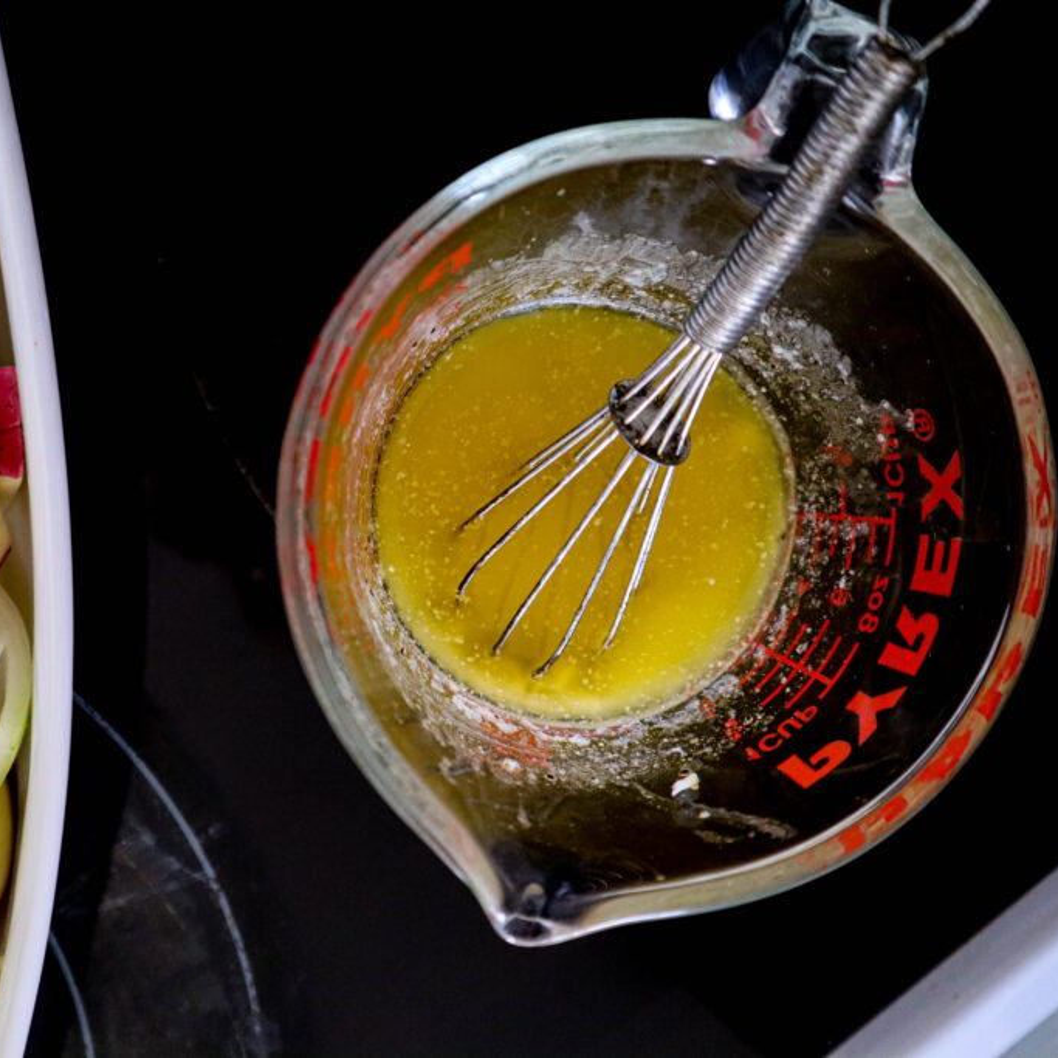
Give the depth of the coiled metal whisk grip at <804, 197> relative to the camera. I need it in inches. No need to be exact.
Somewhere near 7 in.
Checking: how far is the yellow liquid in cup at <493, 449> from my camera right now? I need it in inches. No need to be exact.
10 in from the camera.
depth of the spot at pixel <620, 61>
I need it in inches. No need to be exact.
11 in or so.
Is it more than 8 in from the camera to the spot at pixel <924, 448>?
yes
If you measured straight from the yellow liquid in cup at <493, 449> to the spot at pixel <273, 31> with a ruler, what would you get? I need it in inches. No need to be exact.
3 in
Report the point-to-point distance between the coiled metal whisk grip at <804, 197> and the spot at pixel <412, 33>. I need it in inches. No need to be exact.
Somewhere around 4 in.
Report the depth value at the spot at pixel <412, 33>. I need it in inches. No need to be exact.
The depth is 11 in.
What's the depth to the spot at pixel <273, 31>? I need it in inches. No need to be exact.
It's about 11 in away.
